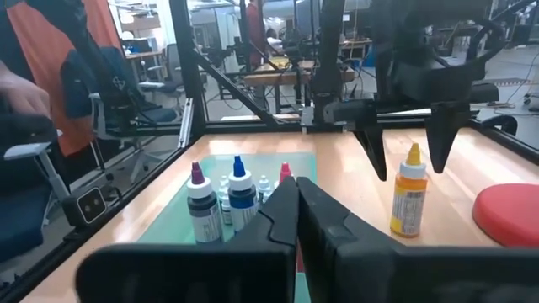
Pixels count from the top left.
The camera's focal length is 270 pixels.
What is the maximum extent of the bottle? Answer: 11.6 centimetres
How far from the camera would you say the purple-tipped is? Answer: 30.9 centimetres
